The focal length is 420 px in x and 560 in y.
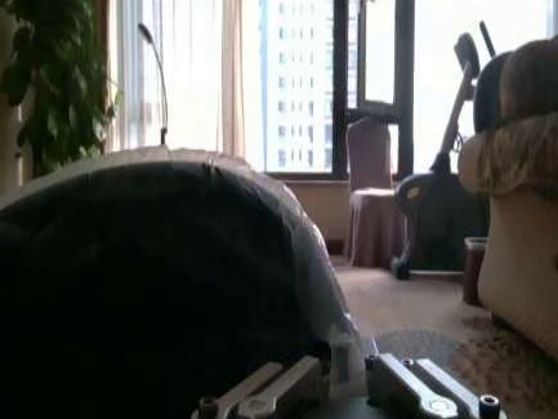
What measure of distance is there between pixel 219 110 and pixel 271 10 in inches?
31.91

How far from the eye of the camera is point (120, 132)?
3633 millimetres

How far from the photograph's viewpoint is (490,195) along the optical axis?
157.2 centimetres

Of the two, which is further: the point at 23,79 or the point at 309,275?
the point at 23,79

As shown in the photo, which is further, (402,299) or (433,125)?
(433,125)

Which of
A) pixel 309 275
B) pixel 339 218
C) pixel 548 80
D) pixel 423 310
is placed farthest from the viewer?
pixel 339 218

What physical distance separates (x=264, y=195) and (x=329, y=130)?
3.58m

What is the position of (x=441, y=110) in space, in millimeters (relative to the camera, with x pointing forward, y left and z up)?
(3640, -1452, 666)

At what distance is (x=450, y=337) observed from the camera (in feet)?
5.44

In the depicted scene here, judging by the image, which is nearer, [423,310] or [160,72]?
[423,310]

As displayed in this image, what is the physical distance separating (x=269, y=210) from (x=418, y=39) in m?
3.84

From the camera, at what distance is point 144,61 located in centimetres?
364.9

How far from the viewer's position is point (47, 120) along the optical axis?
285.2 centimetres

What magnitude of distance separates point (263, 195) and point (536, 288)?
147.8 cm

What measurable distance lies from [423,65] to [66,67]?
9.277 feet

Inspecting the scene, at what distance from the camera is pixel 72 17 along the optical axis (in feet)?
9.62

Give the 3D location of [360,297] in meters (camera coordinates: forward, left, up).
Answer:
(2.223, -0.438, -0.353)

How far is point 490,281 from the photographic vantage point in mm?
1737

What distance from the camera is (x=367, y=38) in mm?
3588

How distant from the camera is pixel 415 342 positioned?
1.62m

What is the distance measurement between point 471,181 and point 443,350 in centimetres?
57.0

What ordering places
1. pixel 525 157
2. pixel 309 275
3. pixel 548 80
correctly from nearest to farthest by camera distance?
pixel 309 275 → pixel 525 157 → pixel 548 80

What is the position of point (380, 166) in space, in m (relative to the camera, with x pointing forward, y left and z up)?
(3.502, -0.867, 0.271)
